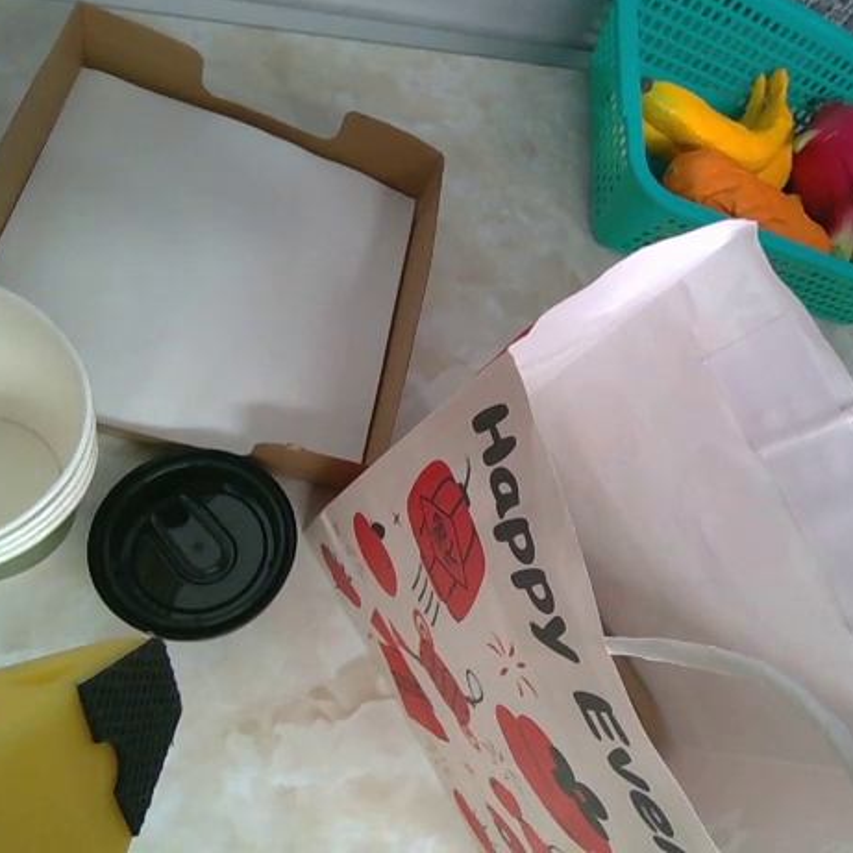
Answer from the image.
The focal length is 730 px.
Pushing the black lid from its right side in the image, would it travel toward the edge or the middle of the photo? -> The edge
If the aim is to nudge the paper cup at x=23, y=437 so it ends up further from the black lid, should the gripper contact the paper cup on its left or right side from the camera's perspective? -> Right
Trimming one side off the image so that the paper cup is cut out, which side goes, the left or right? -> Left
